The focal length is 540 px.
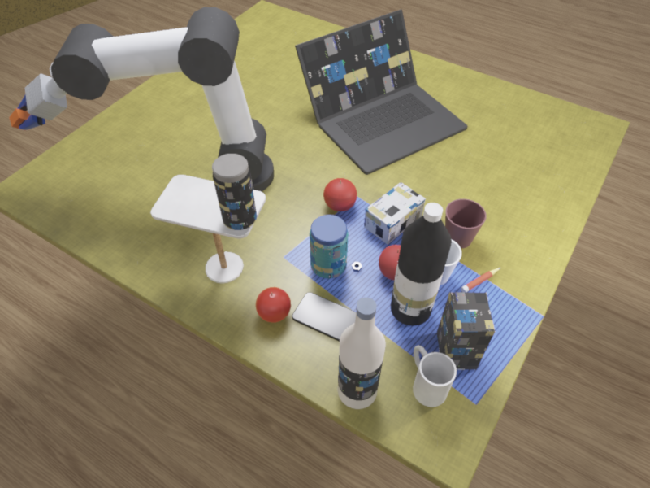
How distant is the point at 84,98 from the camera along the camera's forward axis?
3.762 feet

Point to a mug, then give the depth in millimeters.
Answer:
(435, 373), 1036 millimeters

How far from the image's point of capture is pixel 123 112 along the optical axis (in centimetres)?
156.4

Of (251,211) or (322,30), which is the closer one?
(251,211)

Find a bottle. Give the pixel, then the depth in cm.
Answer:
(361, 358), 85.8 cm

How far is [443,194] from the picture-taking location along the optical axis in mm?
1355

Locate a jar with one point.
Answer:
(328, 246)

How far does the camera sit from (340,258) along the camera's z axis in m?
1.142

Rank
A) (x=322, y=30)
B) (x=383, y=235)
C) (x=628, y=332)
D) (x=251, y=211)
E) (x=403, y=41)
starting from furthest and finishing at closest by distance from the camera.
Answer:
1. (x=628, y=332)
2. (x=322, y=30)
3. (x=403, y=41)
4. (x=383, y=235)
5. (x=251, y=211)

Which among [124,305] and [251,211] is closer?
[251,211]

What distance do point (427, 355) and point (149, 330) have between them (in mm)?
1358

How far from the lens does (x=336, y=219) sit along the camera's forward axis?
1131 mm

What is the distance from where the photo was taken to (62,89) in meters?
1.130

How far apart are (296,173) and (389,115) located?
34.2 centimetres

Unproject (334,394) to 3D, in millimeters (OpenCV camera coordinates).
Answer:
(18, 286, 1027)

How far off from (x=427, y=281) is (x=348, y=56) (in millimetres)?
790

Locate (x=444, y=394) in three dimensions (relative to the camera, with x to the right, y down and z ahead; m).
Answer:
(0.216, 0.274, 0.976)

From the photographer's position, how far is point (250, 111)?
5.143ft

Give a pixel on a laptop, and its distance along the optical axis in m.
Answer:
(372, 93), 1.566 m

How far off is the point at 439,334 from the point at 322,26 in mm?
1237

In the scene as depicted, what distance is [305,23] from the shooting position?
6.133 ft
